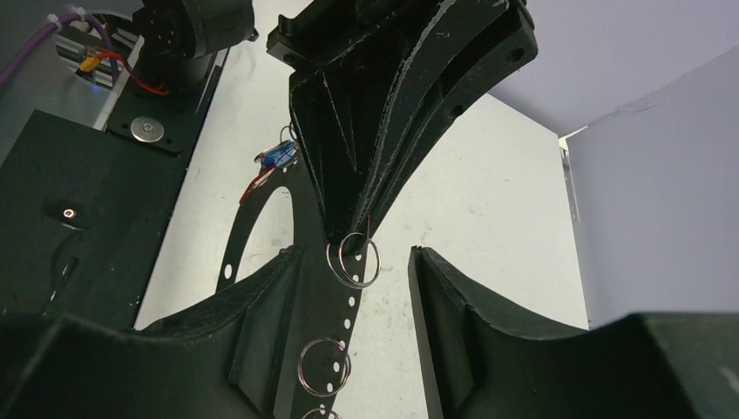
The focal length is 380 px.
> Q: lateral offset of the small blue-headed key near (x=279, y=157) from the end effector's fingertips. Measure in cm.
4.8 left
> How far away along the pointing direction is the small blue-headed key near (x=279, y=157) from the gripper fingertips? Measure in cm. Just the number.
8.3
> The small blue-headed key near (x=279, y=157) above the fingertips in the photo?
yes
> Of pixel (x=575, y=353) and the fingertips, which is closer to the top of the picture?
the fingertips
